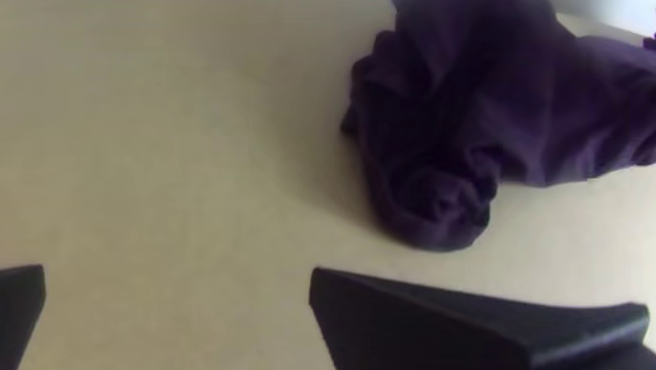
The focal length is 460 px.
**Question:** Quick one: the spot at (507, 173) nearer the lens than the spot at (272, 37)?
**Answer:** Yes

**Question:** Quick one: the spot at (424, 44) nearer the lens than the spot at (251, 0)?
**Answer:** Yes

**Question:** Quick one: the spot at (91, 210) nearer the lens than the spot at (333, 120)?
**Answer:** Yes

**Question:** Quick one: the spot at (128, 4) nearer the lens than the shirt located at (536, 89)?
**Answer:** No

